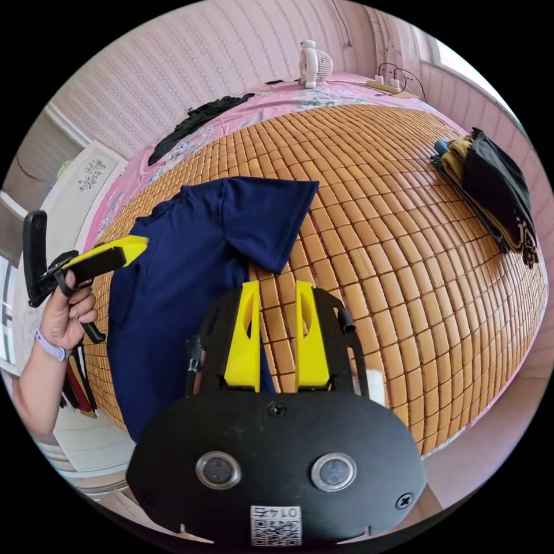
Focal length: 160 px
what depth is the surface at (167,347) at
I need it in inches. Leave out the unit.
9
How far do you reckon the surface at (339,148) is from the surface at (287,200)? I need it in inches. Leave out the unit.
8
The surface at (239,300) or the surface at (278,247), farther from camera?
surface at (278,247)
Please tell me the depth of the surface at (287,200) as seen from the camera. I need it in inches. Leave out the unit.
9
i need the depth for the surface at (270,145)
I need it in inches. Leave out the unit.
12
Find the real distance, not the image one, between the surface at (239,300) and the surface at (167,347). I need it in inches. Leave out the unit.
9
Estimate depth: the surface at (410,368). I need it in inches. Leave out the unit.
5
